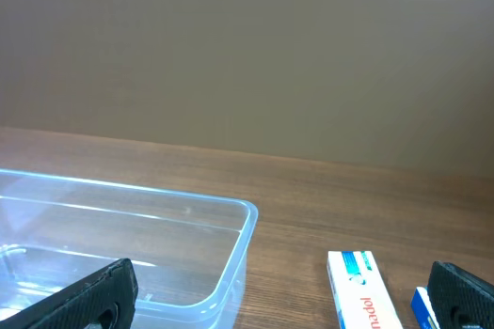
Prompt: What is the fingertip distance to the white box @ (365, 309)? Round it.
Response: 9 in.

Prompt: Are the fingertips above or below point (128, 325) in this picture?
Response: Above.

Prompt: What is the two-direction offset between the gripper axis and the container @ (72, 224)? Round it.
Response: Left: 9 in, then down: 5 in.

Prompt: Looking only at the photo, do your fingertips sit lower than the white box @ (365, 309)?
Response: No.

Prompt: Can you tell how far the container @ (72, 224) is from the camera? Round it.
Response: 13 in.

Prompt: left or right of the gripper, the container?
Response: Left.

